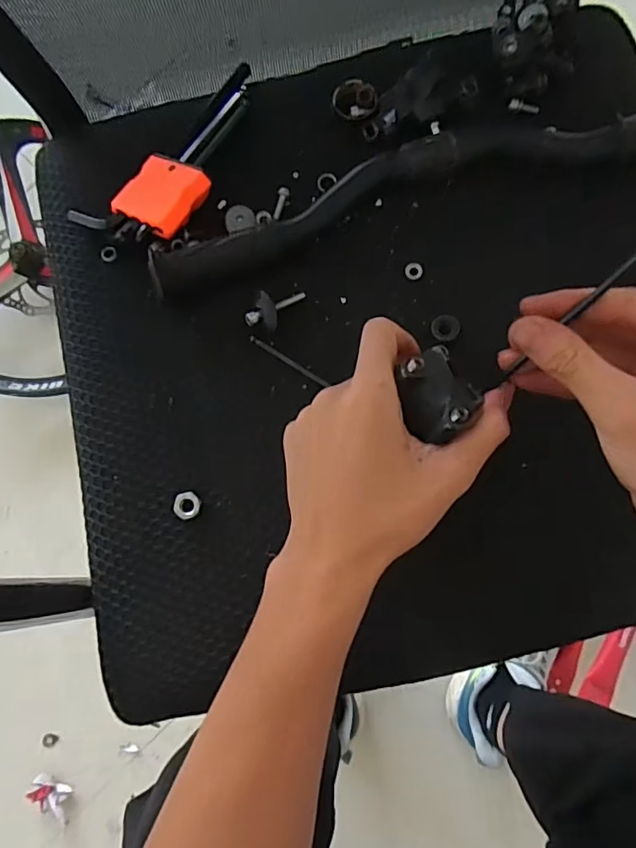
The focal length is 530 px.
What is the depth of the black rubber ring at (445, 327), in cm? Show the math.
Endpoints: (430, 329), (460, 329)
Real size ≈ 2.1 cm
Size in pixels = 460 − 430 = 30 px
Depth = focal length × real size / size in pixels = 530 × 2.1 / 30 = 37.1 cm
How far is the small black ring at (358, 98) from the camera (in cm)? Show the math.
Endpoints: (331, 100), (378, 100)
Real size ≈ 3.4 cm
Size in pixels = 378 − 331 = 47 px
Depth = focal length × real size / size in pixels = 530 × 3.4 / 47 = 38.3 cm
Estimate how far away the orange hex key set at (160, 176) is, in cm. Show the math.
Endpoints: (70, 221), (250, 66)
Real size ≈ 17.1 cm
Size in pixels = √((250 − 70)² + (221 − 66)²) = 238 px
Depth = focal length × real size / size in pixels = 530 × 17.1 / 238 = 38.1 cm
